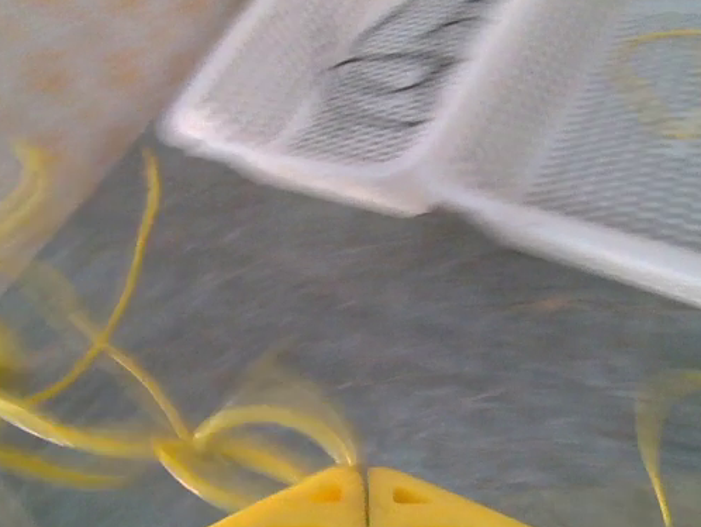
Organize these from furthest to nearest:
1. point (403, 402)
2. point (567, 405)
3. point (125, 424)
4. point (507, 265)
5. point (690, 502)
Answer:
point (125, 424) > point (507, 265) > point (403, 402) > point (567, 405) > point (690, 502)

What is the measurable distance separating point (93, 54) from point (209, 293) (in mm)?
389

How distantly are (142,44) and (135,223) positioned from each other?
282mm

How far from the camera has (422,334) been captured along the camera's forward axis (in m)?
0.410

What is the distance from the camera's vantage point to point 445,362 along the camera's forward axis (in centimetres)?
39.3

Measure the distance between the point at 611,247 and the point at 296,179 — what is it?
12.07 inches

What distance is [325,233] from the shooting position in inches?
19.56

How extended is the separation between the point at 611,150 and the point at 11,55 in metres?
0.633

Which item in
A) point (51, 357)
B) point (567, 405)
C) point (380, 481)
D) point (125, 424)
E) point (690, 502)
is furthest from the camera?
point (51, 357)

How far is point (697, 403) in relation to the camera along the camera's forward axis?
12.54 inches

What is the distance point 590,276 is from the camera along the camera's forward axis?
0.384 meters

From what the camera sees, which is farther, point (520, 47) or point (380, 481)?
point (520, 47)

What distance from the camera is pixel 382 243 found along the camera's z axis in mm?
468

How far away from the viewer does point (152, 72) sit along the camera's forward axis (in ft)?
2.500

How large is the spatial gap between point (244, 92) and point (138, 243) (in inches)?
7.61

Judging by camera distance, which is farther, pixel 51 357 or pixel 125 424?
pixel 51 357

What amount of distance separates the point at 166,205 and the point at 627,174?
1.473 feet

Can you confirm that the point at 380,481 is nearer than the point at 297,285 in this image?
Yes

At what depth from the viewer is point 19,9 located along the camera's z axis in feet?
2.053

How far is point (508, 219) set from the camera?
0.309m

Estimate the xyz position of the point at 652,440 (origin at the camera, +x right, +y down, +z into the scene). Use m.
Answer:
(0.182, 0.106, 0.318)

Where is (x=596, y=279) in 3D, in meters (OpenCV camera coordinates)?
(0.174, 0.012, 0.381)

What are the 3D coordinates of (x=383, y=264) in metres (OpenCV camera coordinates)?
(0.028, 0.001, 0.456)
